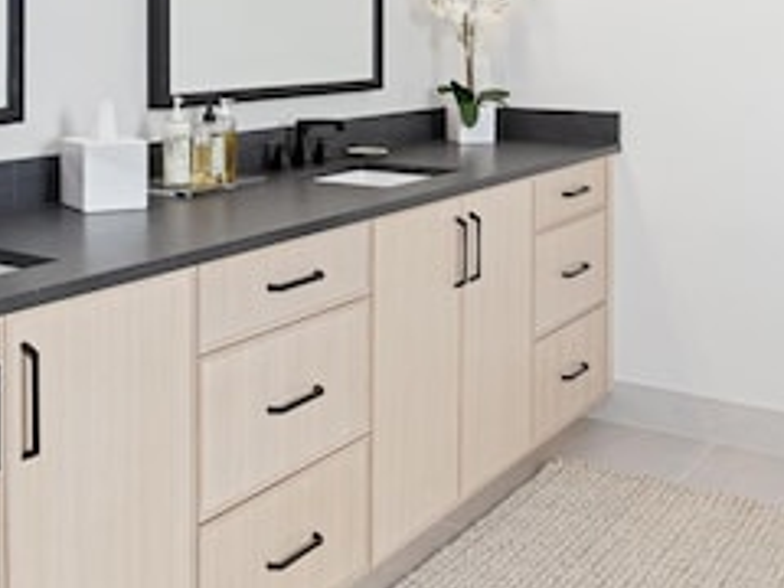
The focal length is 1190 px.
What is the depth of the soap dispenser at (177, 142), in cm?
250.8
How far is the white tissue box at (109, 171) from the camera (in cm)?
226.8
